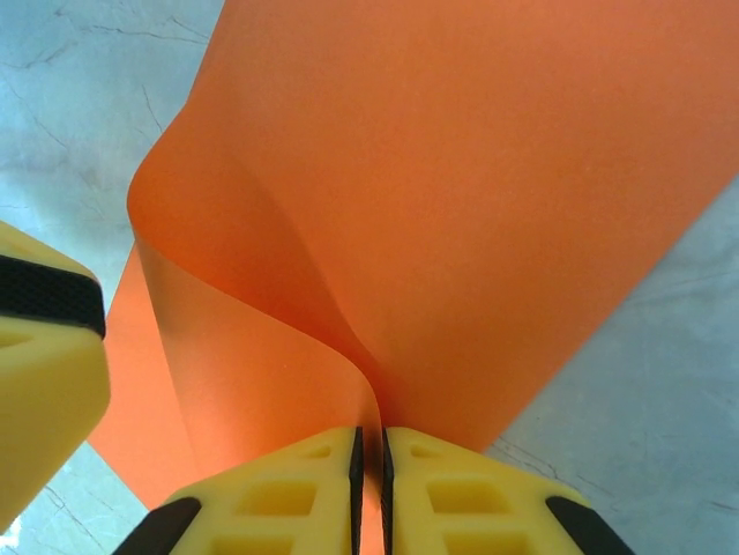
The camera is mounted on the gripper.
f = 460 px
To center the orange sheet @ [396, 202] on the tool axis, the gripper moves 0.005m to the right and 0.048m up.
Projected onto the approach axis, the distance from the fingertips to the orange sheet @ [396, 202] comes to 0.015m.
